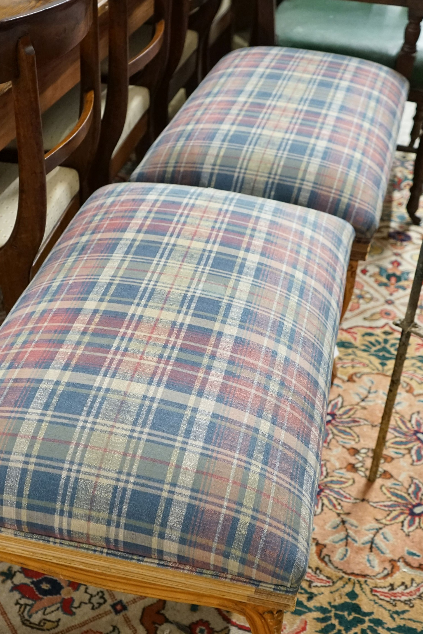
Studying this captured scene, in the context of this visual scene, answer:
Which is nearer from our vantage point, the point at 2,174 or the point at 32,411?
the point at 32,411

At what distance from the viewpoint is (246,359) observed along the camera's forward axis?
0.88 m

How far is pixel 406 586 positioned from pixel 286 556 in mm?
536

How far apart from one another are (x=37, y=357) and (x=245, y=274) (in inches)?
12.4

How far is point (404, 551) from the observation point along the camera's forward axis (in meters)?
1.23

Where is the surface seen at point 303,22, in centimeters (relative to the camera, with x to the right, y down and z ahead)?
(24, -78, 190)

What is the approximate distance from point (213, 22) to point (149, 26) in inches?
7.7

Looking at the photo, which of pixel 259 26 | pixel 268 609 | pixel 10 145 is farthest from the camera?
pixel 259 26

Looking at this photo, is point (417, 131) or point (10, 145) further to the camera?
point (417, 131)

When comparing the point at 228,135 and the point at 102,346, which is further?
the point at 228,135

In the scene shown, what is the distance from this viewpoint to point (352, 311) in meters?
1.77

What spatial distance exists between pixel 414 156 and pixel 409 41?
2.50ft

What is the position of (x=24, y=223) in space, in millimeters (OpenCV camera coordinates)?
(-303, -151, 1125)

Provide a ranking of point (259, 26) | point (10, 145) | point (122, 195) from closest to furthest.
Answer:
point (122, 195) < point (10, 145) < point (259, 26)

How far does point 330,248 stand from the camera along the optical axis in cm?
112

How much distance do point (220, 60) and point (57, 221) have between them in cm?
66

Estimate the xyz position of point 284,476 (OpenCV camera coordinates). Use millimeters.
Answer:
(83, 183, 790)

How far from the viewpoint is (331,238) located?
114cm

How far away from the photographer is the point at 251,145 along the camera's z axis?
1342 mm

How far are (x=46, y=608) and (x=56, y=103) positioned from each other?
1.06m

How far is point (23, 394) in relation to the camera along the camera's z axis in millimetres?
829

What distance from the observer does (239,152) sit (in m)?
1.33

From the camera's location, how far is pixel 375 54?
1.75 meters
